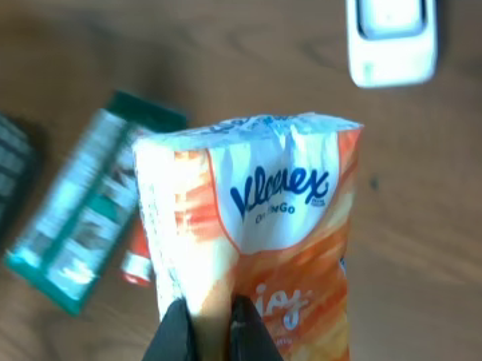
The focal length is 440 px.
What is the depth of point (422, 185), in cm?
47.2
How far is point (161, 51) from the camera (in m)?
0.67
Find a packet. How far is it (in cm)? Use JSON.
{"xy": [244, 179], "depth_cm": 8.2}
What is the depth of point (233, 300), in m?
0.09
